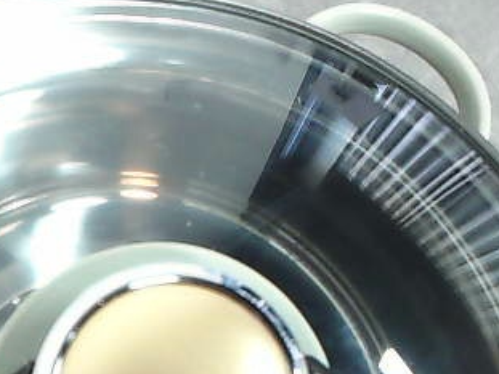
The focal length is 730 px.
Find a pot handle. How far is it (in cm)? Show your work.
Position in the image: (389, 23)
Edge pixels: (343, 5), (490, 103)
Size in pixels = sqrt((490 - 343)^2 + (103 - 5)^2) = 177 px
True size: about 5.6 cm
Distance from the camera = focal length * true size / size in pixels = 730 * 5.6 / 177 = 23.1 cm
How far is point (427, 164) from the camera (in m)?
0.212
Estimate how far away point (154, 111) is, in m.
0.228
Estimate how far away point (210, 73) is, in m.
0.220
